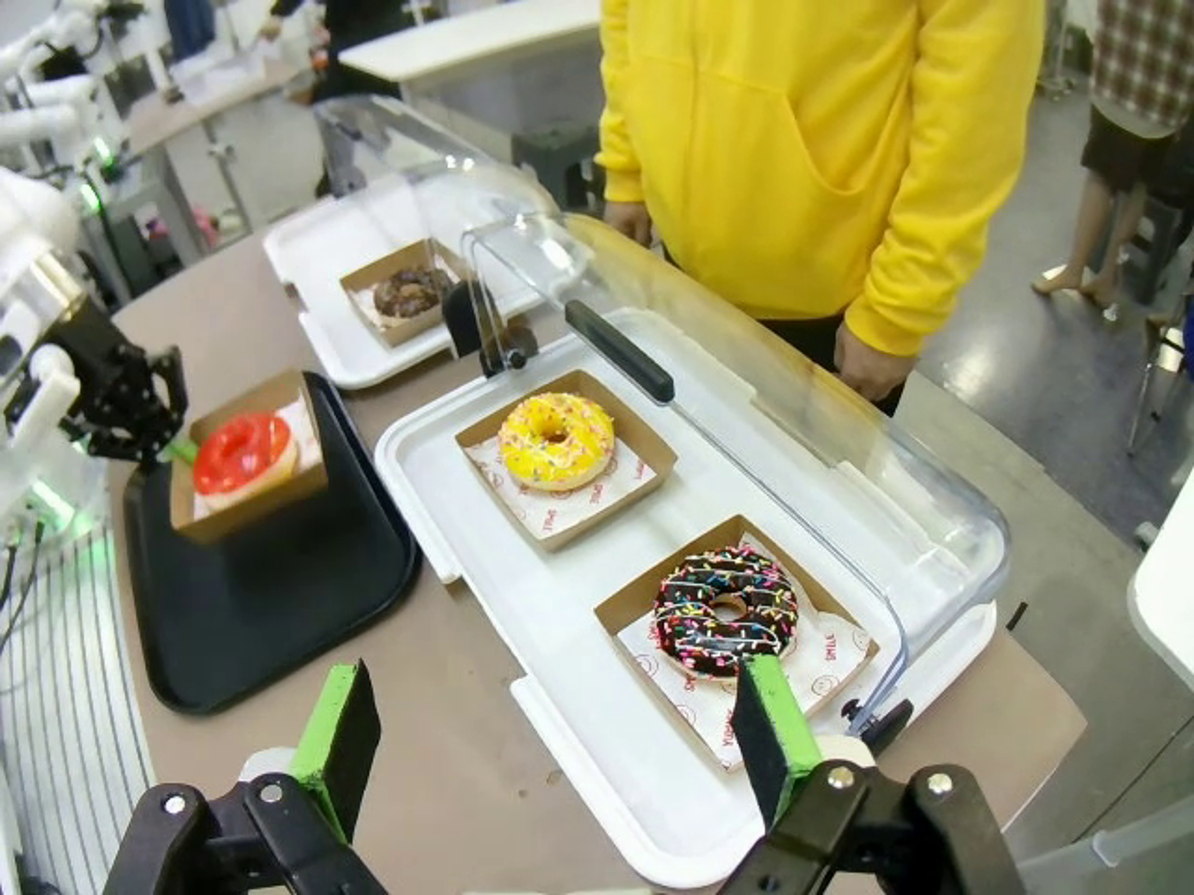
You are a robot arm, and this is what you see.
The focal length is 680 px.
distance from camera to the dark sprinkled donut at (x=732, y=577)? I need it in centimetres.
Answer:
45.7
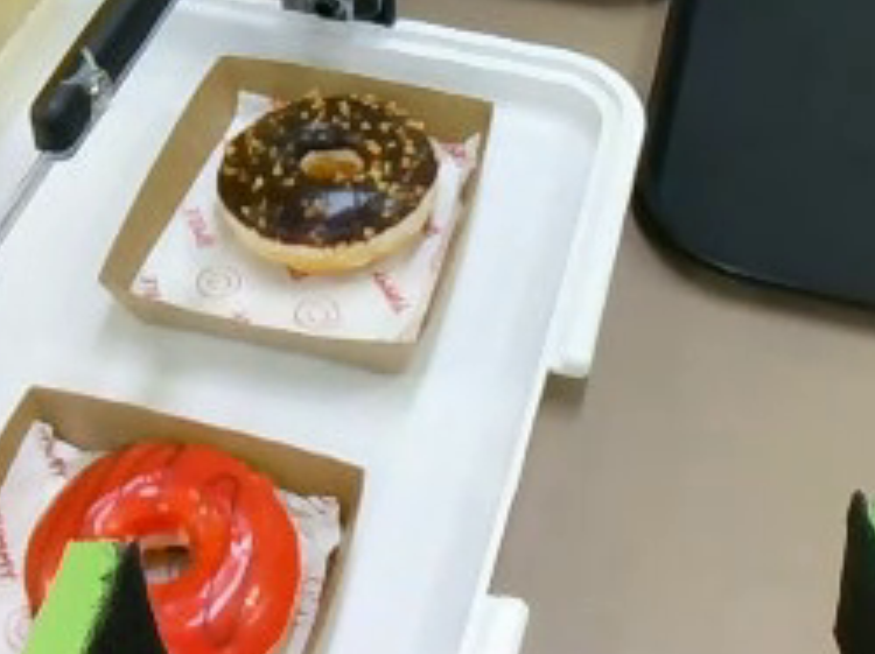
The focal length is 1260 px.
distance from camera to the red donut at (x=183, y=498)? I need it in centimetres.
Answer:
40.4
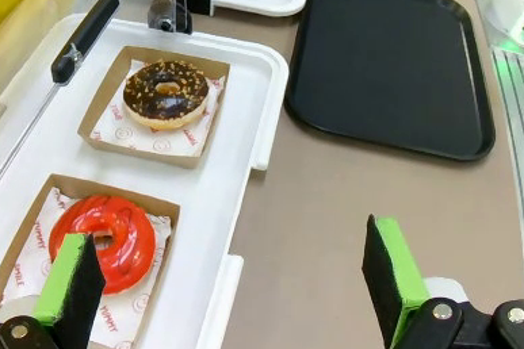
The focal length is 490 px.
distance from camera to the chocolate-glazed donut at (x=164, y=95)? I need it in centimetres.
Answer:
53.0
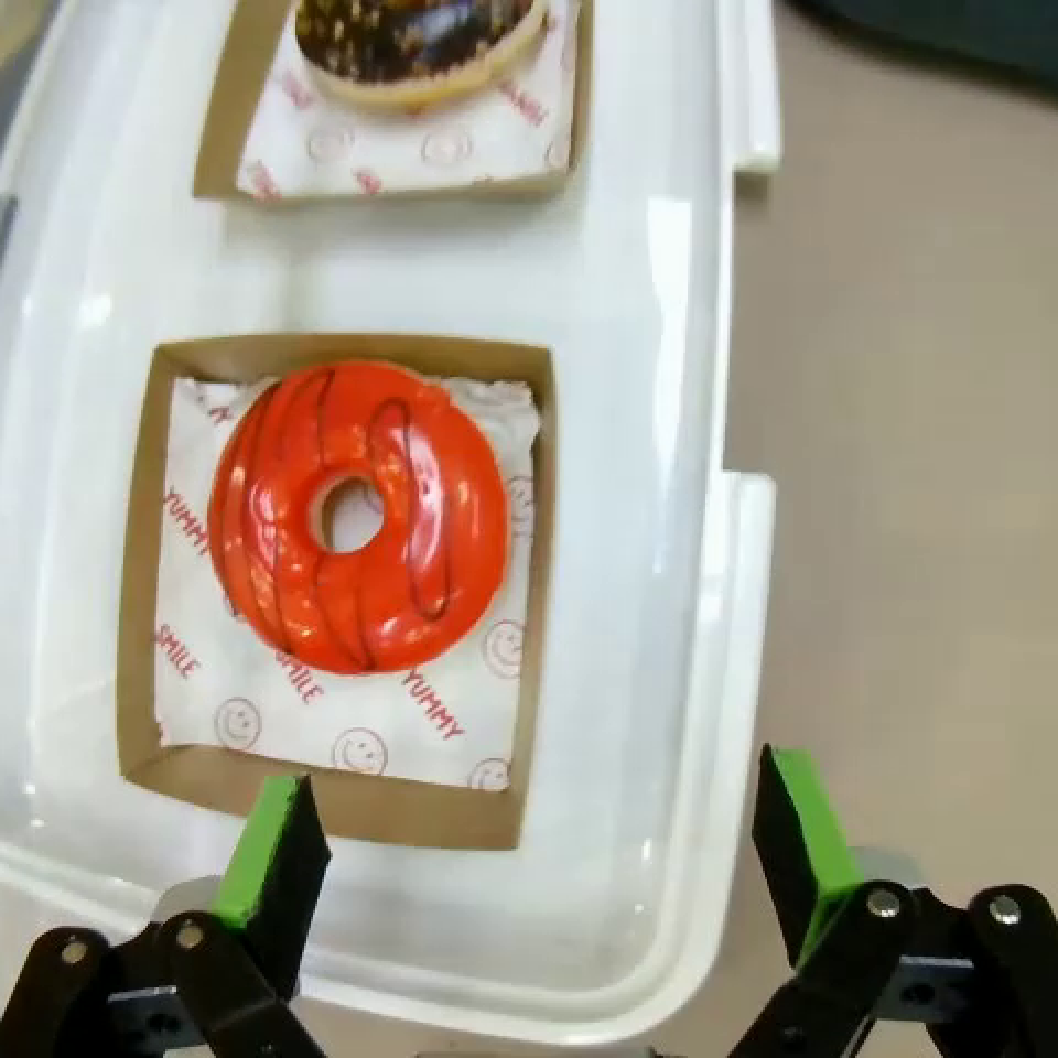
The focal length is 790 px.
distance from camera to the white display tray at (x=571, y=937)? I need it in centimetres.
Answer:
24.3
